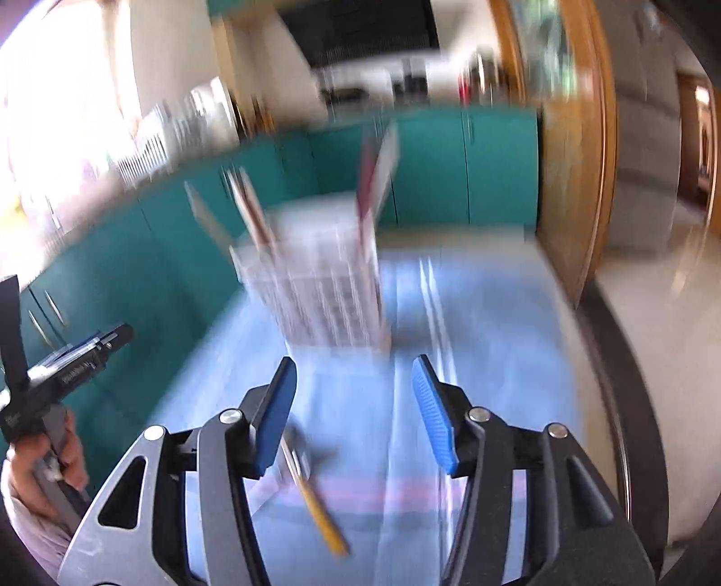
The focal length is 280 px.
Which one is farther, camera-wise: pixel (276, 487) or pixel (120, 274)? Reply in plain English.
Between pixel (276, 487) and pixel (120, 274), the one lying at greater depth is pixel (120, 274).
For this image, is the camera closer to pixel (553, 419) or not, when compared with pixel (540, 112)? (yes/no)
yes
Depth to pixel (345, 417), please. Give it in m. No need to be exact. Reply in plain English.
The distance from the camera to pixel (345, 417) is 0.29 meters.
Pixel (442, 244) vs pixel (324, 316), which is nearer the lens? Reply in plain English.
Of pixel (442, 244) and pixel (324, 316), the shallower in depth is pixel (324, 316).
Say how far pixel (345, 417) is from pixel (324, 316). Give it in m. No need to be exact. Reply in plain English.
Pixel (345, 417) and pixel (324, 316) sit about 0.12 meters from each other.
